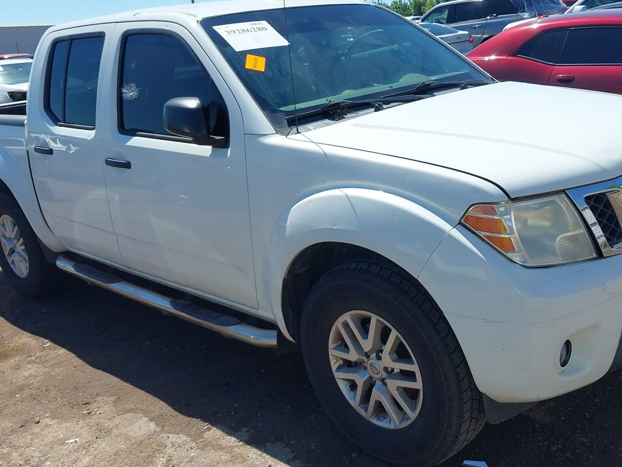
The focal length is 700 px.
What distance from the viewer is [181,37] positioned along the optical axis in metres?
3.58

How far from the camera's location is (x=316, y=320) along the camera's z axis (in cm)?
301

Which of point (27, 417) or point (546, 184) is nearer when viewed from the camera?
point (546, 184)

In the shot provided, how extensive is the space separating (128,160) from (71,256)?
148 cm

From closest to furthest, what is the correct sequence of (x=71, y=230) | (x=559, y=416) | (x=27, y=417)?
1. (x=559, y=416)
2. (x=27, y=417)
3. (x=71, y=230)

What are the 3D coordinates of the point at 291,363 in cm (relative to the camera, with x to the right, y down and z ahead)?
(-11, 75, 409)

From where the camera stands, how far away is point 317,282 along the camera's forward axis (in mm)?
2982

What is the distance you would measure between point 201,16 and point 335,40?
2.34ft

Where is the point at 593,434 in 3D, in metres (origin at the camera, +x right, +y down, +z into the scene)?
(1.25, 0.89, 3.03)

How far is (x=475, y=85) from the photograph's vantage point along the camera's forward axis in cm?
381

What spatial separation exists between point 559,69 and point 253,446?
18.1 ft

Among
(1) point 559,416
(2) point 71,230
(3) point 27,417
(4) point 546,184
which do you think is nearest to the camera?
(4) point 546,184

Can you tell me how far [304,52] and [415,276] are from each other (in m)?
1.56

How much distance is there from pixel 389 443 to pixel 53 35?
11.7 ft

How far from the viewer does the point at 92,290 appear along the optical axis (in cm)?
581

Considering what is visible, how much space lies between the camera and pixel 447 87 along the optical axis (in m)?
3.71

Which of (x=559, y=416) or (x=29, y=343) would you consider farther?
(x=29, y=343)

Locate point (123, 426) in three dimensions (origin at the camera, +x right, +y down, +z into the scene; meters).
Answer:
(-0.96, 0.99, 3.68)

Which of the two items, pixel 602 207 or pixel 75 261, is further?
pixel 75 261

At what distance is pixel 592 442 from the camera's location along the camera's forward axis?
298cm

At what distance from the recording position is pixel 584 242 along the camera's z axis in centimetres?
244

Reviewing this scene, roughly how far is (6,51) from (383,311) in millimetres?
45351

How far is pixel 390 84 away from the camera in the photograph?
12.0 ft
